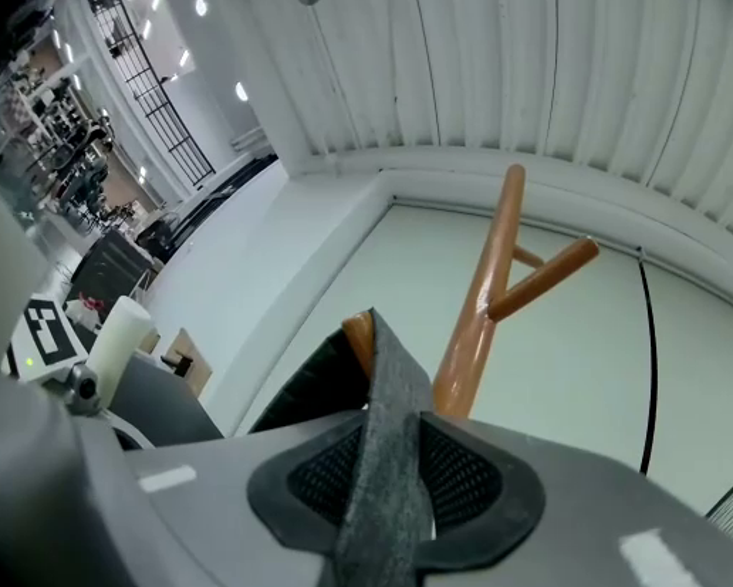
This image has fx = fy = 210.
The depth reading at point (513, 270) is 36.5 inches.
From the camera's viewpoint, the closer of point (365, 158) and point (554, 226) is point (554, 226).
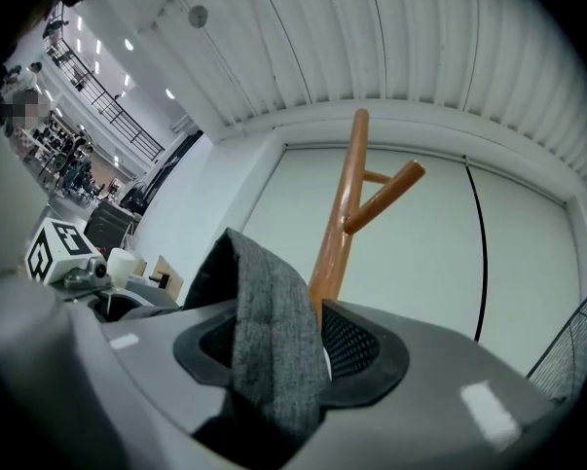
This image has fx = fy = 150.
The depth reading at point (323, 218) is 38.4 inches.
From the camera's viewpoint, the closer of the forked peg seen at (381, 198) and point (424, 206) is the forked peg seen at (381, 198).
